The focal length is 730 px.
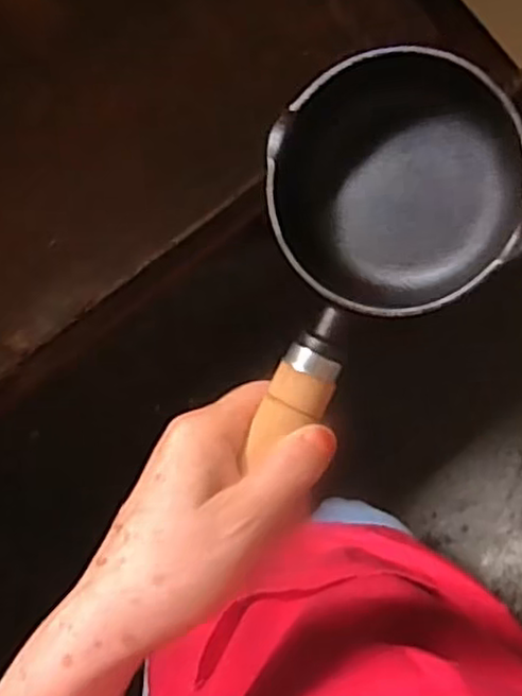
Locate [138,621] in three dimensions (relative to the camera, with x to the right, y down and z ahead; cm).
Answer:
(-4.7, 10.5, 28.3)

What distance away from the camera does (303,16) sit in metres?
0.674

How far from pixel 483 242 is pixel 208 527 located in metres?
0.169

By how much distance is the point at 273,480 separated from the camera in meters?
0.299

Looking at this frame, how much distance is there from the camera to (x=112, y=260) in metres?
0.665

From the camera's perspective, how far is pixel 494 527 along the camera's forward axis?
137.7 cm

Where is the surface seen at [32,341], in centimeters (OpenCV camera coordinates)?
(-20.4, -0.6, 66.3)

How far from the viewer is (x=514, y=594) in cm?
136.1

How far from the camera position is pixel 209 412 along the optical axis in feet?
1.037

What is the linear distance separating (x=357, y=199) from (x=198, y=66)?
395mm

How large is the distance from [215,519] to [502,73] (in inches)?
24.11

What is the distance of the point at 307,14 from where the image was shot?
0.674m

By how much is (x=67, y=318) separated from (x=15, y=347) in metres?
0.054

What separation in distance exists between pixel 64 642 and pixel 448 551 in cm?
119.5

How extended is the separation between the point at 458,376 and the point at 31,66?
0.981 metres

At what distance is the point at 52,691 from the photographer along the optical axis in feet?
0.943

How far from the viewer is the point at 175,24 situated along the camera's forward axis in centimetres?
66.8

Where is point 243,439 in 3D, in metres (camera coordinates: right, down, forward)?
(-0.007, 0.040, 0.318)
